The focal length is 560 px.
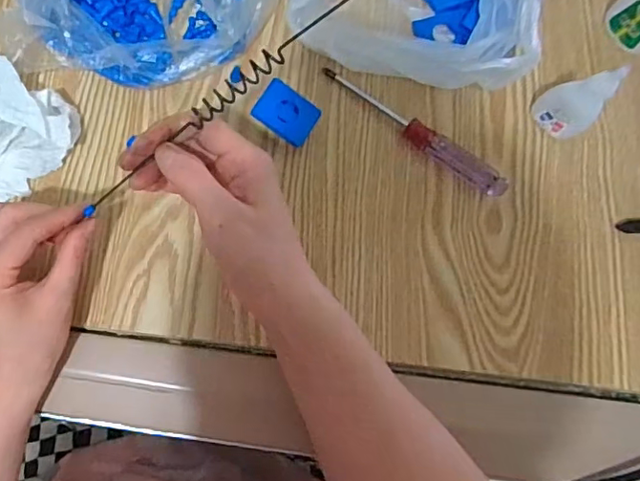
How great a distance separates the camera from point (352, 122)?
1.400 feet

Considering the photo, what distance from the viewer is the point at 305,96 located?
426mm

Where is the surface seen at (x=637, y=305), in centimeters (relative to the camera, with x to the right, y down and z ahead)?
(20.4, 4.1, 43.6)

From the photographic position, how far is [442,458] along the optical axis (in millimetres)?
355

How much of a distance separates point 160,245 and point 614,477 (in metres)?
0.330

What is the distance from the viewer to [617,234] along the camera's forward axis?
1.464ft

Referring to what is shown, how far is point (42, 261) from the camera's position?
1.052 ft

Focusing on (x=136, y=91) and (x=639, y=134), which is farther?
(x=639, y=134)

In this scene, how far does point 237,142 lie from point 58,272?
0.428ft

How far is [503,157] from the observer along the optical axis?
0.442m

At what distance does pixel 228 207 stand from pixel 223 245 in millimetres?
21

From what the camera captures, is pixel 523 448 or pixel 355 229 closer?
pixel 355 229

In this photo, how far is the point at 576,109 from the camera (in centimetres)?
42.2

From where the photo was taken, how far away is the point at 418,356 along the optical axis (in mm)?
401

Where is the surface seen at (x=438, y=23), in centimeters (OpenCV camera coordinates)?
(8.7, -17.0, 45.4)

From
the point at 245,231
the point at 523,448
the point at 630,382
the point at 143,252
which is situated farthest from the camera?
the point at 523,448

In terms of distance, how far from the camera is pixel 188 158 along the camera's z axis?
28.7cm

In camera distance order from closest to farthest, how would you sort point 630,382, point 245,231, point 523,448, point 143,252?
point 245,231 < point 143,252 < point 630,382 < point 523,448

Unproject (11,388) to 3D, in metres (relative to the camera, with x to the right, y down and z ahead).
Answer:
(-0.183, 0.089, 0.304)

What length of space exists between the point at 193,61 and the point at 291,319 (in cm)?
20.5

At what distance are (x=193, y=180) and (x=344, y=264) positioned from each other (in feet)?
0.497

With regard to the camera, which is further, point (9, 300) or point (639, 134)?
point (639, 134)

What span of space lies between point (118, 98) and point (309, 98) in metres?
0.145
